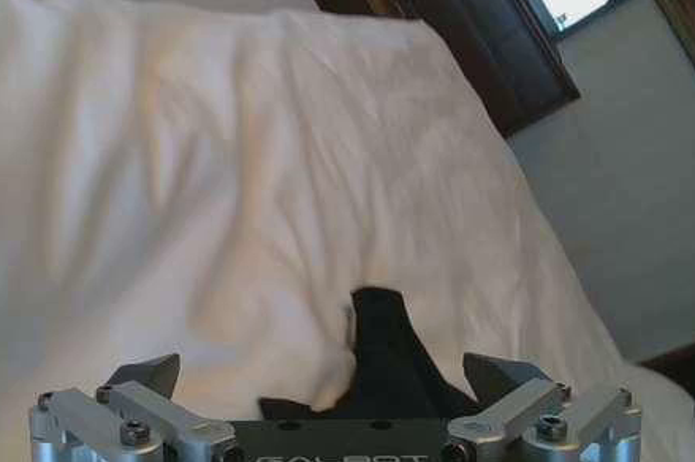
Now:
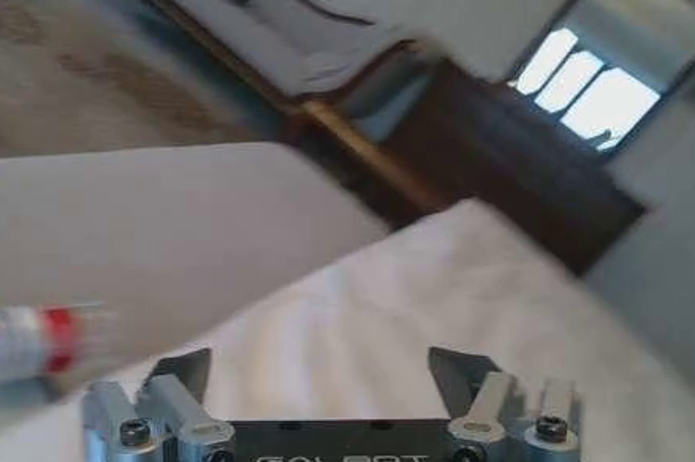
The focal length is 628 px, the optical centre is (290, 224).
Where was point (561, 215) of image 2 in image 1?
[497, 80]
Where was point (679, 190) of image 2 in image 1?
[611, 89]
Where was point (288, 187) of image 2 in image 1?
out of view
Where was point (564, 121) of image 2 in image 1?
out of view
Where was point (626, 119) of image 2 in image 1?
[591, 2]
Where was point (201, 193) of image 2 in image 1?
out of view
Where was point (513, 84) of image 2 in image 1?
out of view
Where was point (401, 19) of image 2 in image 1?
out of view
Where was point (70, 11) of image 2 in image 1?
out of view
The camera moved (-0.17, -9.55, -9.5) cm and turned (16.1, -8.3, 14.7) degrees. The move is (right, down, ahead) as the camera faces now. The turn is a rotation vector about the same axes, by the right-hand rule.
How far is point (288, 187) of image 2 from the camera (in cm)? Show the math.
Same point in image 1: out of view, so can't triangulate
Depth ~ 141.9 cm
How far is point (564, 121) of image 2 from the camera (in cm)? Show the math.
Same point in image 1: out of view, so can't triangulate
Depth ~ 323.9 cm
